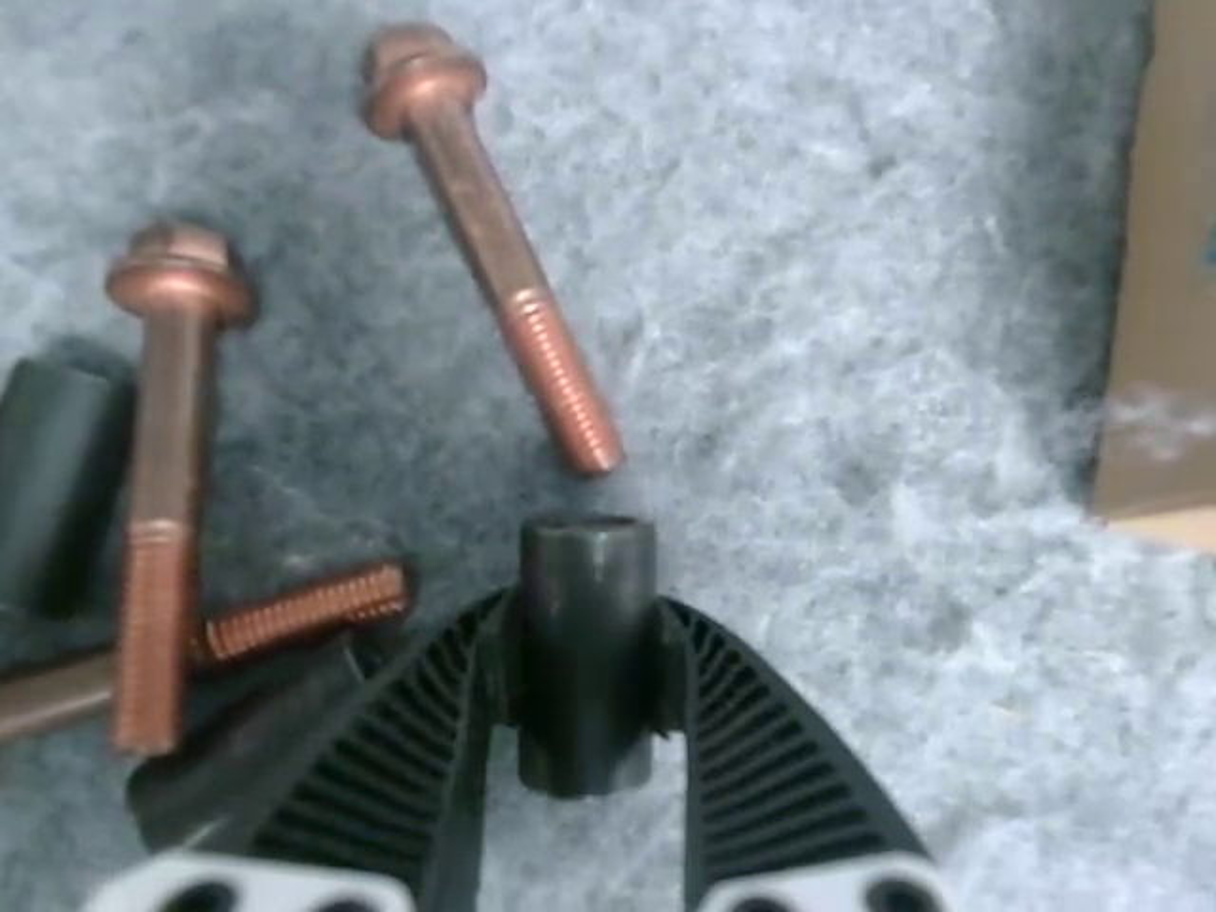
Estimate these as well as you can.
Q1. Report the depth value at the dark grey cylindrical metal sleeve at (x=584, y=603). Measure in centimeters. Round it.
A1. 11 centimeters

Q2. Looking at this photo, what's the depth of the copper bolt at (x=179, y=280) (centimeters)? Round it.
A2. 12 centimeters

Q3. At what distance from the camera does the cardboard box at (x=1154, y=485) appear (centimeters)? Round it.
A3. 12 centimeters

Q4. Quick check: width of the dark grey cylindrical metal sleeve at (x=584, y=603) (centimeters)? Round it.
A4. 2 centimeters

